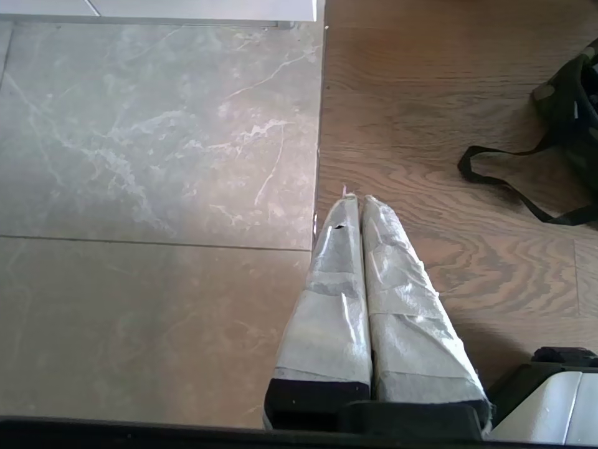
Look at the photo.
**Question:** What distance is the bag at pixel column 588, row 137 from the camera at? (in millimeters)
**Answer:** about 568 millimeters

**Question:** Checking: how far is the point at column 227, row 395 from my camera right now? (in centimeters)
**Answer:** about 63.4 centimeters

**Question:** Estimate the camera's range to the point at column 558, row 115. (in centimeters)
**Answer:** about 59.3 centimeters

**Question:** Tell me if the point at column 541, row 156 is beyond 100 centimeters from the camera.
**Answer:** no

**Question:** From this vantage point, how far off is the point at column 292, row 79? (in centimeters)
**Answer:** about 75.4 centimeters

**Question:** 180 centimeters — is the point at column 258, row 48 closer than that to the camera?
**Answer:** yes

